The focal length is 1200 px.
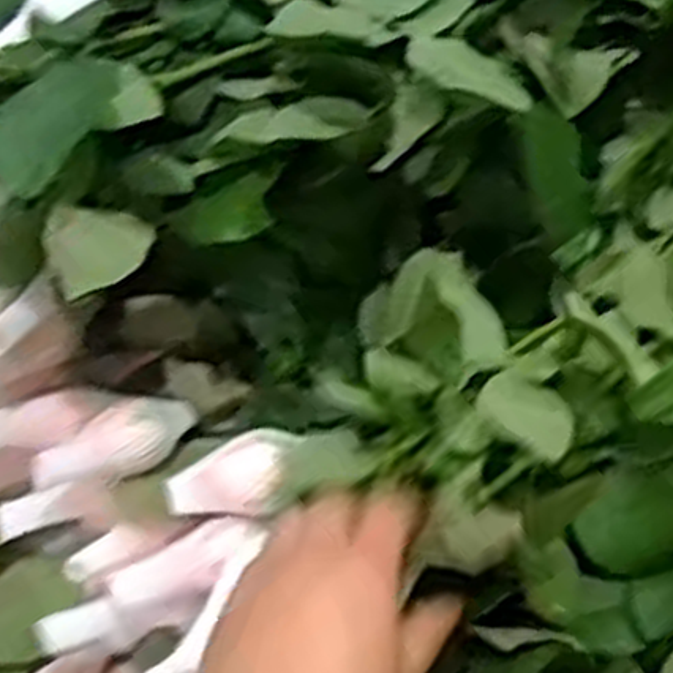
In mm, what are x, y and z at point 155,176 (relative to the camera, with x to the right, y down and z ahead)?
(-78, -71, 533)

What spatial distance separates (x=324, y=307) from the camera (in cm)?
59.0

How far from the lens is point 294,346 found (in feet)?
1.925

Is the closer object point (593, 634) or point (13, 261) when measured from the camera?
point (593, 634)

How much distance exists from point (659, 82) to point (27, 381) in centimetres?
35.6

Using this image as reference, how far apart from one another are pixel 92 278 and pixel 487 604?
20.9cm

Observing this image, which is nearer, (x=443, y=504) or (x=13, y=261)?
(x=443, y=504)

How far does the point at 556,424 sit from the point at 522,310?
11.3cm

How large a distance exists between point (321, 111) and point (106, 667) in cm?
27.2

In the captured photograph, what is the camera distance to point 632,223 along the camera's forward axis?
1.799 ft

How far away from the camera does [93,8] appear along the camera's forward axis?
1.742 feet

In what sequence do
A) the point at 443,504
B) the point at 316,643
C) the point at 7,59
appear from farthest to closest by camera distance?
the point at 7,59
the point at 443,504
the point at 316,643

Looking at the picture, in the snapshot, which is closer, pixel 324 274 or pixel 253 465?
pixel 253 465

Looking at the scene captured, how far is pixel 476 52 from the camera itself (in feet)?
1.770

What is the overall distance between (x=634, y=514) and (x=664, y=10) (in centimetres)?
24.6

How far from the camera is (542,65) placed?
1.841ft

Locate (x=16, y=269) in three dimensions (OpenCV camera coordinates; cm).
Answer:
(-13.8, -3.0, 54.4)

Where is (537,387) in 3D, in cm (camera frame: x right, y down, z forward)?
(8.4, 2.2, 49.6)

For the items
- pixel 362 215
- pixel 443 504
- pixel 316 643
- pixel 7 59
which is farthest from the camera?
pixel 362 215

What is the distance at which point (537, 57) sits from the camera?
0.560 meters

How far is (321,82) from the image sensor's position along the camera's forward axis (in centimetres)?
56.3

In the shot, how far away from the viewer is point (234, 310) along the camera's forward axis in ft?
2.018

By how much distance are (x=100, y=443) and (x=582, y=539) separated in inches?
8.60
